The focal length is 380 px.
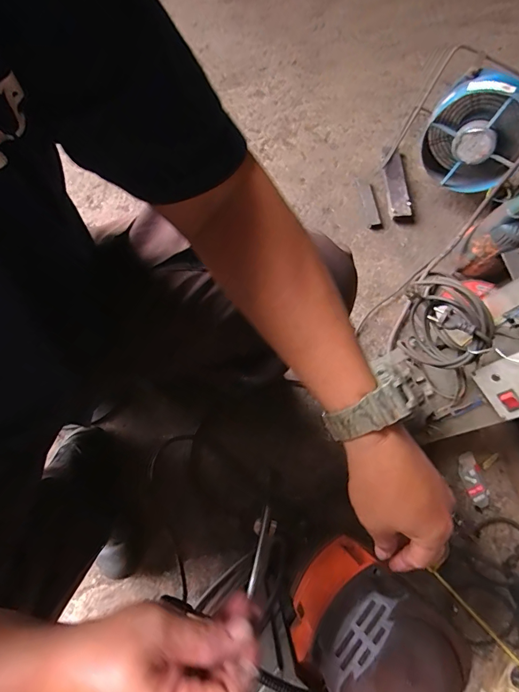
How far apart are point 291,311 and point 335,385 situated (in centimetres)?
6.8

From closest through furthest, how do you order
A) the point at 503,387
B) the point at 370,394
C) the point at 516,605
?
the point at 370,394, the point at 503,387, the point at 516,605

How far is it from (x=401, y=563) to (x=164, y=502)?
53.0 cm

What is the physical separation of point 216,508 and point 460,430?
1.599 ft

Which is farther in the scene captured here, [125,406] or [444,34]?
[444,34]

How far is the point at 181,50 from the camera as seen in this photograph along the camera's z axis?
24.4cm

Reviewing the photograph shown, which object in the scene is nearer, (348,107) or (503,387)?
(503,387)

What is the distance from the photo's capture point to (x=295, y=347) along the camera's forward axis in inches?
12.05

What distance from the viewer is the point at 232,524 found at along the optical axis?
0.76 metres

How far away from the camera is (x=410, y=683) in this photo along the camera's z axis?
0.982 feet

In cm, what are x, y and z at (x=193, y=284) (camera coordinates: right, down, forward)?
(-6.9, -6.4, 39.9)

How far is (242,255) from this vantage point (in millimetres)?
288

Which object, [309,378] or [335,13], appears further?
[335,13]

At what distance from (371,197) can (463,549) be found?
78.5cm

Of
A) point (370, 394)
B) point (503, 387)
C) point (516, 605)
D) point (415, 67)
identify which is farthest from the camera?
point (415, 67)

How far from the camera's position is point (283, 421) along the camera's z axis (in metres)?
0.82

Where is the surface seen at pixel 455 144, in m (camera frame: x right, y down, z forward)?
(0.407, -0.419, 0.795)

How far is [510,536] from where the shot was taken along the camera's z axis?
30.73 inches

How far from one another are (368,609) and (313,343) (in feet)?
0.77

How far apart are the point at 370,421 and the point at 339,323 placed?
0.08 meters

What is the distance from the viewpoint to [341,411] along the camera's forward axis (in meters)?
0.30

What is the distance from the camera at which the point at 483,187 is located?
84.5 cm

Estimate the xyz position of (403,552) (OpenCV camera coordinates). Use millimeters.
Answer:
(129, 185, 343)
